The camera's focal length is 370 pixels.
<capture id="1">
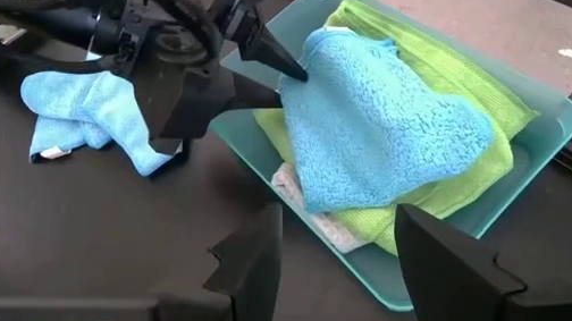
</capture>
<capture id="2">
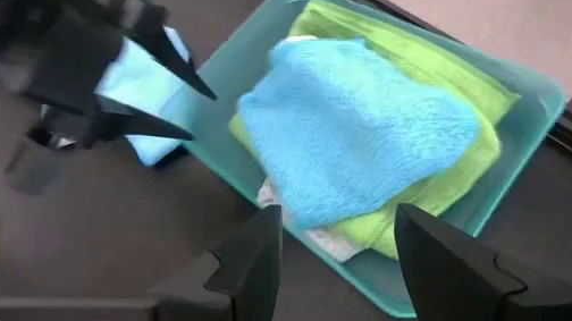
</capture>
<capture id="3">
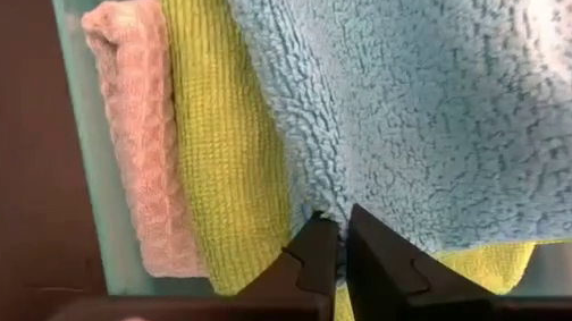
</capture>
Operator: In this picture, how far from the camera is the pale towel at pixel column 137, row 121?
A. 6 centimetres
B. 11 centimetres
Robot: B. 11 centimetres
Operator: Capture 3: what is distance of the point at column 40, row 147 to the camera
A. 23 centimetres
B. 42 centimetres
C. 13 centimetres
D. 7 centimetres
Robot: C. 13 centimetres
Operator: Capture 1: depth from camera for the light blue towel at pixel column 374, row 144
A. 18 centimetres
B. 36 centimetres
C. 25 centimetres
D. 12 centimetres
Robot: C. 25 centimetres
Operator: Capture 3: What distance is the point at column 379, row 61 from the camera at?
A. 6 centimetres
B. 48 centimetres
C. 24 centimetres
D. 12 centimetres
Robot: D. 12 centimetres
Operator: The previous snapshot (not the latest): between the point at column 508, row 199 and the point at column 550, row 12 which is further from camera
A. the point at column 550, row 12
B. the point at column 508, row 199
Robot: A. the point at column 550, row 12
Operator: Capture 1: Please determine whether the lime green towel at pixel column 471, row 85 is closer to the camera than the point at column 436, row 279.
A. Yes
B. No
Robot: B. No
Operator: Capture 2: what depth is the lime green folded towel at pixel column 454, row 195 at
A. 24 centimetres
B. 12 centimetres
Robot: A. 24 centimetres
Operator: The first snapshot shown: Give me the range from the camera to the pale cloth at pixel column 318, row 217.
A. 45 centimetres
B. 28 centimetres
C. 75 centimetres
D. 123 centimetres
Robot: B. 28 centimetres
